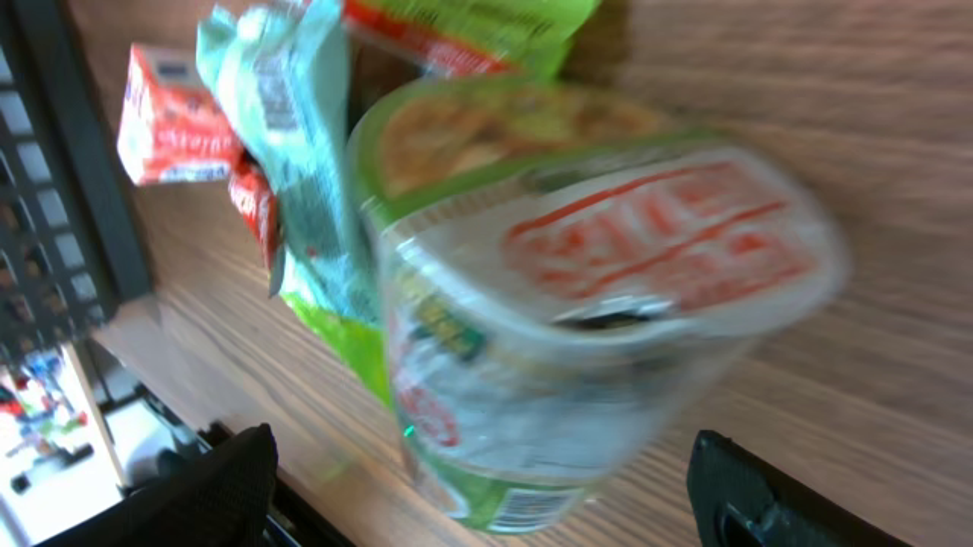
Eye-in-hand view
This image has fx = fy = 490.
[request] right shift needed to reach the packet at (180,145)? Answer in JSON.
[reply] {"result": false}
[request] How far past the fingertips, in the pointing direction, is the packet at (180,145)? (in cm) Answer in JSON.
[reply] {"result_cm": 16.9}
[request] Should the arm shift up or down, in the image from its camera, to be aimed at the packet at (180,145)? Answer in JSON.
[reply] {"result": "up"}
